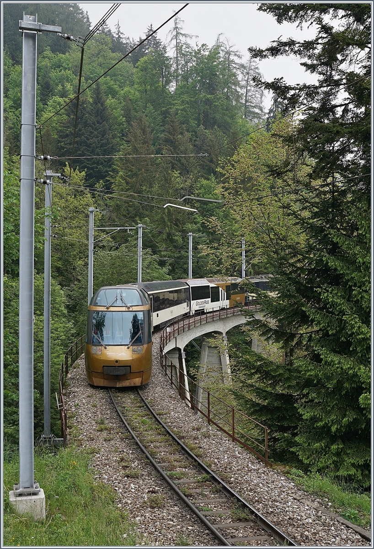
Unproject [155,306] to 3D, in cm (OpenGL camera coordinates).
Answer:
(-174, -177, -2584)

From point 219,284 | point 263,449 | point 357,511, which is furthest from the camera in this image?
point 219,284

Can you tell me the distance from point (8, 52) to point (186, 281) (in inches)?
1504

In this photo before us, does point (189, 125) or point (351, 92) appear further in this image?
point (189, 125)

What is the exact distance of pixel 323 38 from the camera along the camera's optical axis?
412 inches

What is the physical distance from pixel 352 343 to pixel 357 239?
7.08ft

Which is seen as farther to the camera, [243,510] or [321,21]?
[321,21]

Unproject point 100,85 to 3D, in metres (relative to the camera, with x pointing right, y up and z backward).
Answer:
(-11.45, 25.11, -61.72)

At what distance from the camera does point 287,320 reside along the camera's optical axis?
434 inches

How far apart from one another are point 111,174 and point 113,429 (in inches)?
1845

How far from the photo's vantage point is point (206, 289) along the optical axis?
37.2 metres

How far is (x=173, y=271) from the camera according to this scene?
51.9m

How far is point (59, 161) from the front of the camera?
178 feet

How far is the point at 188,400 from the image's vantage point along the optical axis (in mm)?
13742

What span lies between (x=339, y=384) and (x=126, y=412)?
20.1ft

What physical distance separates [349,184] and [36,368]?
1420 cm

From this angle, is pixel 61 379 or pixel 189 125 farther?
pixel 189 125

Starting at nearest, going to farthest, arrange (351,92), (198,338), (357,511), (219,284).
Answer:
(357,511) < (351,92) < (219,284) < (198,338)

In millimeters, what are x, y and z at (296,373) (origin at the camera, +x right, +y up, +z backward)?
(2515, -2273, -10719)

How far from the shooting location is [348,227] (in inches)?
409

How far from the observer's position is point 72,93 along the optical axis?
5956cm

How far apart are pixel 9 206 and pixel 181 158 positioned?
1758 inches

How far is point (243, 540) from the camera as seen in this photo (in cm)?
625
